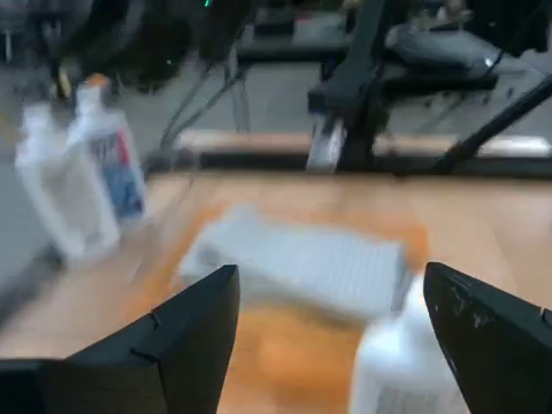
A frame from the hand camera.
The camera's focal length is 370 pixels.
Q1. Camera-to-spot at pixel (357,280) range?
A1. approx. 12.3 in

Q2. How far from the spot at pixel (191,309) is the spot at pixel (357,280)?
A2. approx. 10.1 in

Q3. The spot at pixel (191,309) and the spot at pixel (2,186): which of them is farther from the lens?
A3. the spot at pixel (2,186)

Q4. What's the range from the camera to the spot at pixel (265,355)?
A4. approx. 12.2 in

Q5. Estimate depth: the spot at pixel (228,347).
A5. approx. 3.7 in

